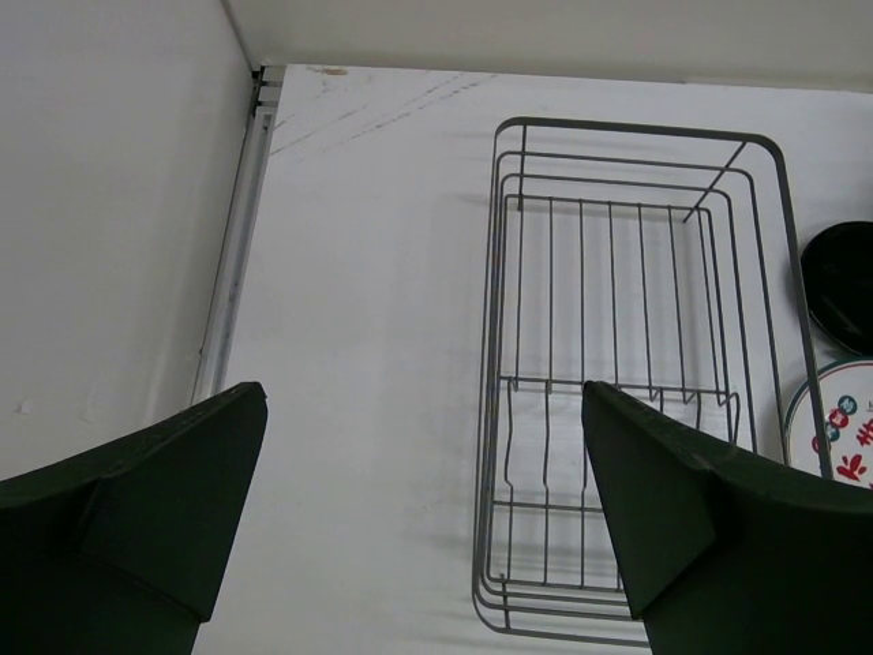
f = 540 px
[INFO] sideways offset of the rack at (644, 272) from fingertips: 21.2 cm to the right
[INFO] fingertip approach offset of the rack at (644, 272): 30.4 cm
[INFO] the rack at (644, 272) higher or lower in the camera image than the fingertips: higher
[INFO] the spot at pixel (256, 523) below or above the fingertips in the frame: below
